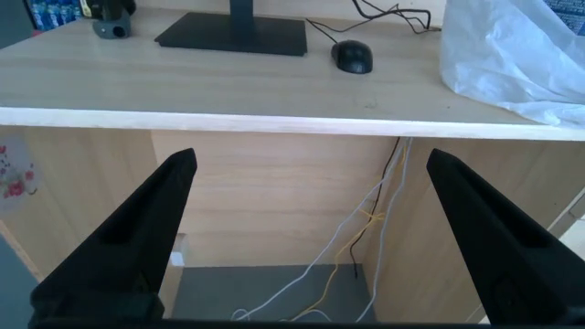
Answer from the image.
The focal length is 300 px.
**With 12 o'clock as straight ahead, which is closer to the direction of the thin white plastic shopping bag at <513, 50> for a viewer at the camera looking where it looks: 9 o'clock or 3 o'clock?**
3 o'clock

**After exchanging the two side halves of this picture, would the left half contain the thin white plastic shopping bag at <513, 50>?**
Yes

